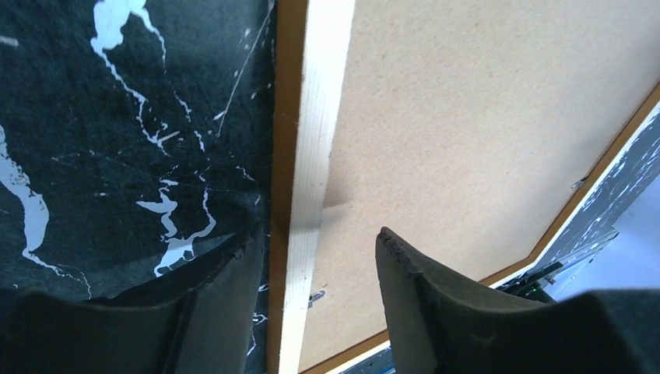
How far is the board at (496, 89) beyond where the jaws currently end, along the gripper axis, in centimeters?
6.1 cm
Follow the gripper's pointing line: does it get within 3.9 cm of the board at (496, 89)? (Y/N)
N
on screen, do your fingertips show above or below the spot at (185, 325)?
above
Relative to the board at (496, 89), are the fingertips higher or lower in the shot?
lower
